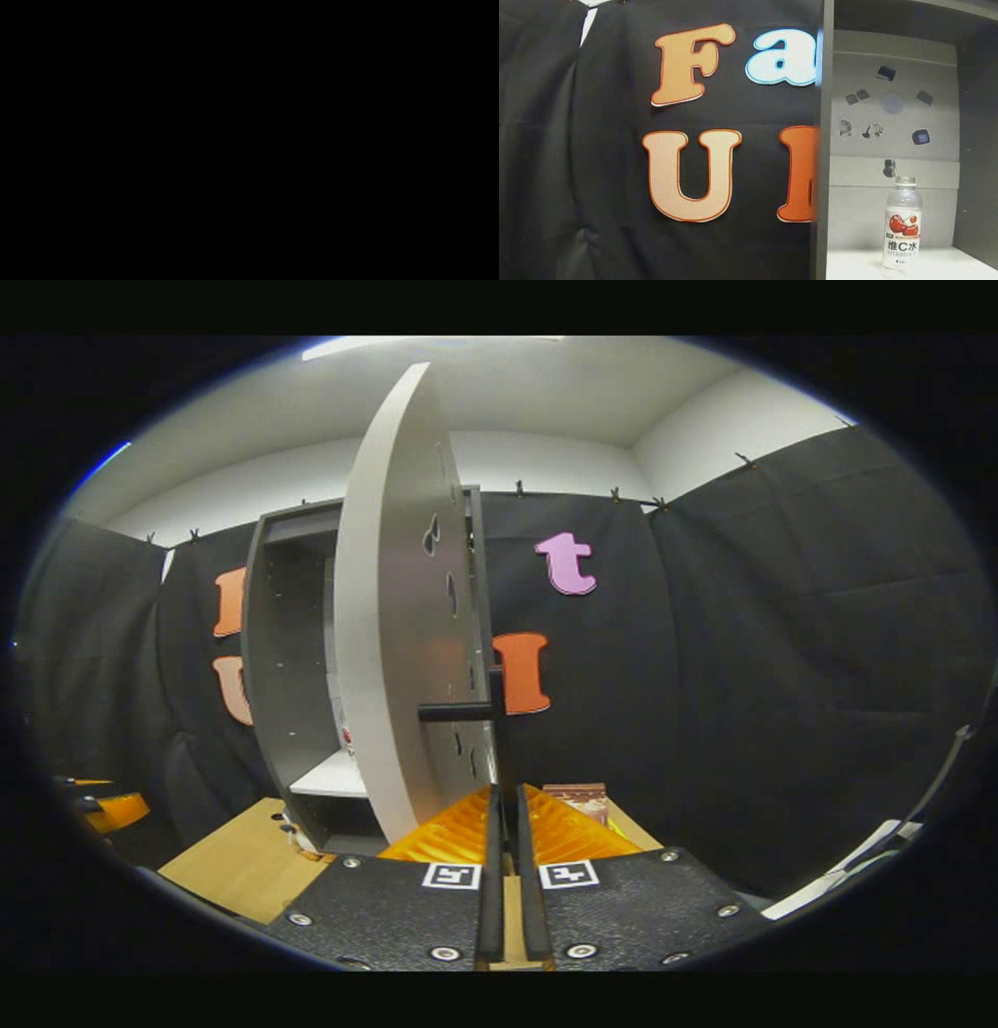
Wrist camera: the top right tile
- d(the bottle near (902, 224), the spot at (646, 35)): 1.089 m.
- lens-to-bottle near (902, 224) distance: 0.450 m.
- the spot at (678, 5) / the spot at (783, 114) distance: 0.670 m.
